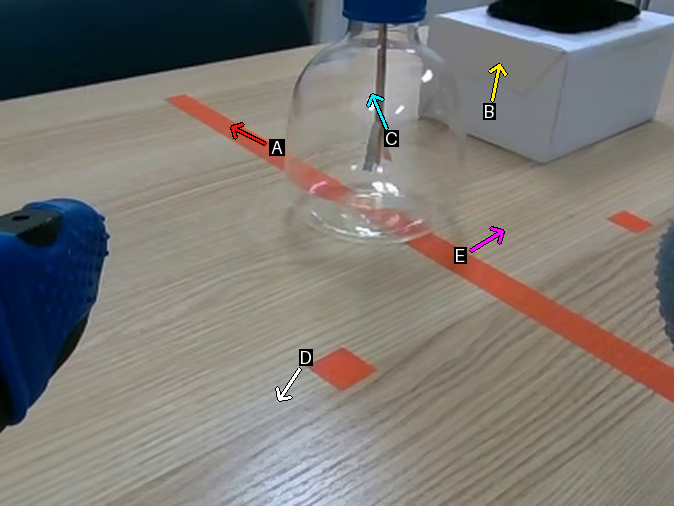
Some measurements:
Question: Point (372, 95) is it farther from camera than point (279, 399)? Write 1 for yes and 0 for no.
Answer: 1

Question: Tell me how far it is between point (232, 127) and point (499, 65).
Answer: 7.4 inches.

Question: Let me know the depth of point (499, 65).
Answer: 18.0 inches.

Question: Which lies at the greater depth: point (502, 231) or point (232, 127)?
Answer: Point (232, 127).

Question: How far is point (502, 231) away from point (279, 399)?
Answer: 6.9 inches.

